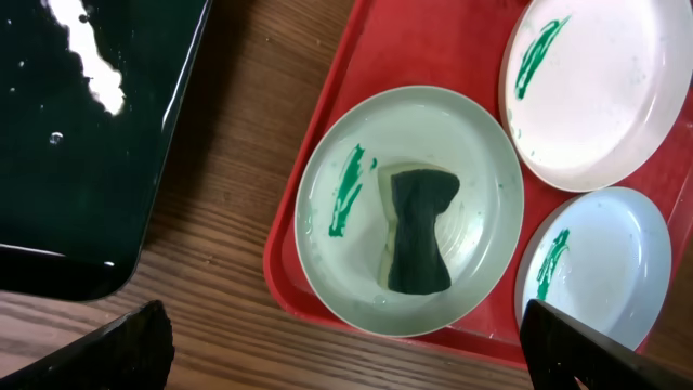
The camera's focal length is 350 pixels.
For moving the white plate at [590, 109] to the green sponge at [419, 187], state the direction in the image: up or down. down
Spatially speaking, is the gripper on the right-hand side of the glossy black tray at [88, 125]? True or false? true
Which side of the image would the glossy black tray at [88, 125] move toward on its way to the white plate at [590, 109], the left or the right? right
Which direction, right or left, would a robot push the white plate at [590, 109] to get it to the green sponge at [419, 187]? left
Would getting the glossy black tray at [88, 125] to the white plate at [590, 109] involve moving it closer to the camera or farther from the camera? farther
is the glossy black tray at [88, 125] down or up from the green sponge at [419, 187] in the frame up
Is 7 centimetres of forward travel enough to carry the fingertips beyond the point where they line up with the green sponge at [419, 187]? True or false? false
